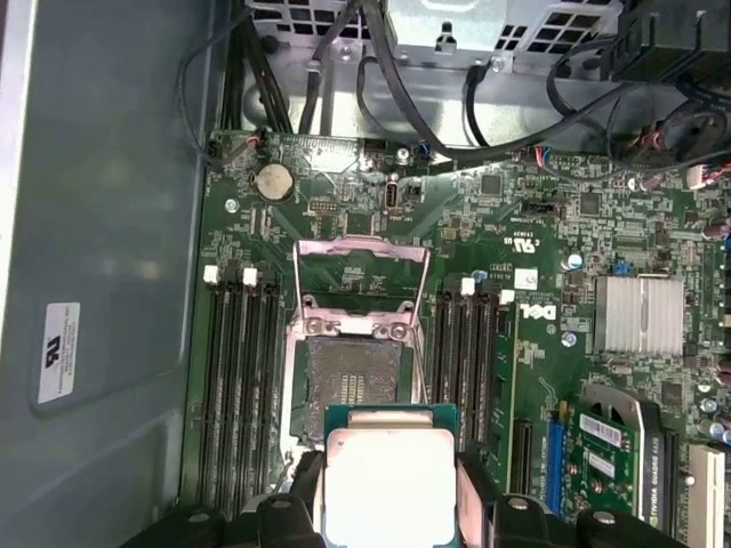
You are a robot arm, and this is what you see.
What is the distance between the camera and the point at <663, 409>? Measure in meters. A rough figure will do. 0.26
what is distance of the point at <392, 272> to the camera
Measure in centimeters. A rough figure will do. 26
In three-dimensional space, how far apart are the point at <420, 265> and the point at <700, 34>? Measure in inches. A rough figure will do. 6
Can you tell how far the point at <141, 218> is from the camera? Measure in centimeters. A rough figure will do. 19
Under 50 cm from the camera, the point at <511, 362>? Yep
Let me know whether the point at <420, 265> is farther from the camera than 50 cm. Nope
